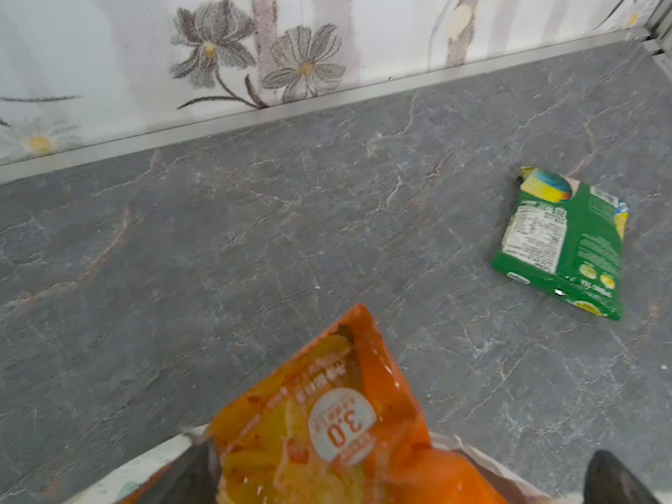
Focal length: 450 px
<question>Edge to edge, how wide is the green packet at [560, 250] in centimetres? A rough figure will do.</question>
<answer>12</answer>
<question>the depth at the green packet at [560, 250] in centimetres? A rough figure will do.</question>
<answer>47</answer>
